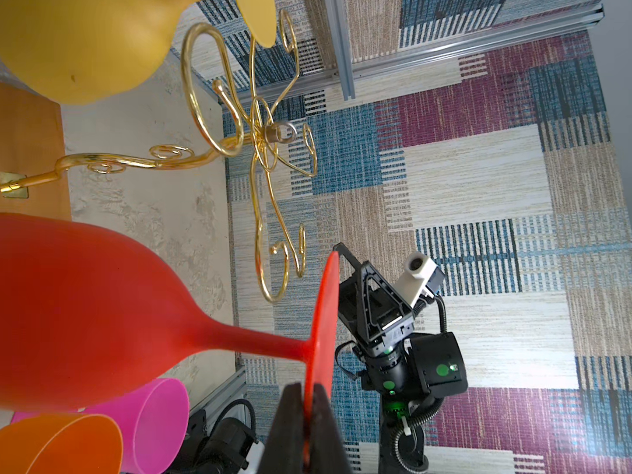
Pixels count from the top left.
How far is pixel (59, 318) from me, looking through this camera?
1) 50 millimetres 2) 103 millimetres 3) 214 millimetres
=> 2
For pixel (226, 43) and pixel (322, 444), which is farther from the camera?
1) pixel (322, 444) 2) pixel (226, 43)
=> 2
camera to pixel (535, 8) distance pls
1) 669 millimetres 2) 1296 millimetres
=> 1
What's farther from the viewpoint: pixel (246, 309) or pixel (86, 182)?
1) pixel (246, 309) 2) pixel (86, 182)
=> 1
Need depth of pixel (68, 6) from the camera.
1) 164 millimetres 2) 358 millimetres
=> 1
Give an estimate of the distance between pixel (68, 6) and pixel (226, 43).
1) 861 millimetres 2) 412 millimetres 3) 596 millimetres
=> 3
